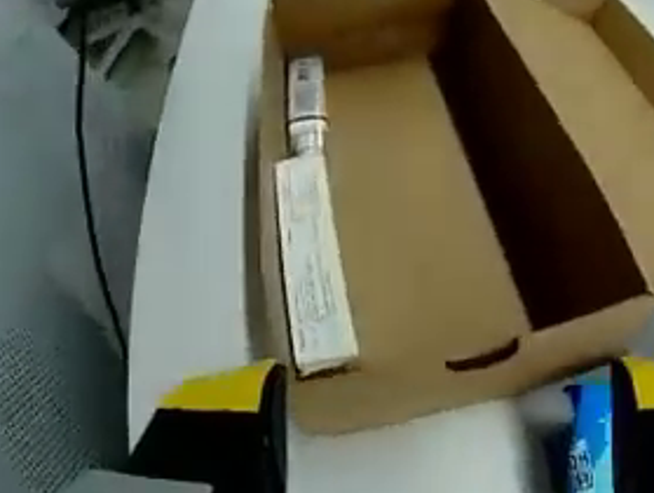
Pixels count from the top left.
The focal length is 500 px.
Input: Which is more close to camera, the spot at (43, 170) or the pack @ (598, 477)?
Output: Looks like the pack @ (598, 477).
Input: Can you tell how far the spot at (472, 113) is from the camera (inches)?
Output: Approximately 13.6 inches.
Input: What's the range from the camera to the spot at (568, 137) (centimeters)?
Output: The camera is 21.8 centimeters from the spot at (568, 137).
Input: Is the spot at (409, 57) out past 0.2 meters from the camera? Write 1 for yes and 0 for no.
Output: 1
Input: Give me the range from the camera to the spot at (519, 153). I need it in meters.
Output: Somewhere near 0.279 meters.
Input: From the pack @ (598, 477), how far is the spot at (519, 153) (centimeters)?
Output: About 19.3 centimeters.
